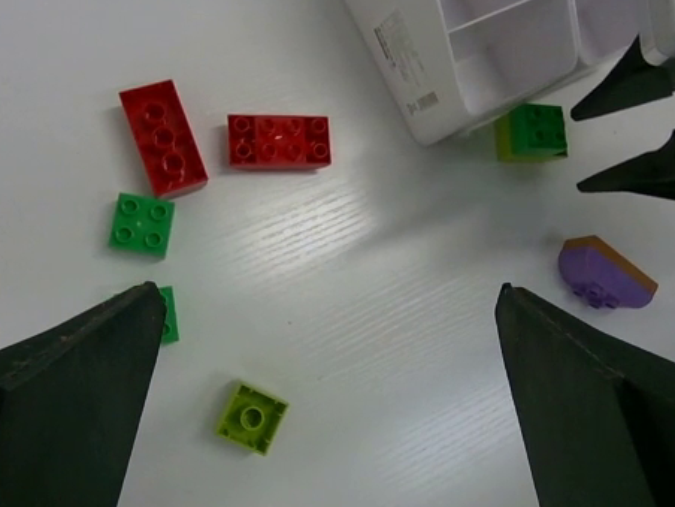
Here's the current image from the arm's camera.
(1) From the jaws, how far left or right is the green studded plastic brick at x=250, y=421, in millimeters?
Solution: 53 mm left
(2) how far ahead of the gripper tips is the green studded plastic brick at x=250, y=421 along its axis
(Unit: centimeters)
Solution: 5.0 cm
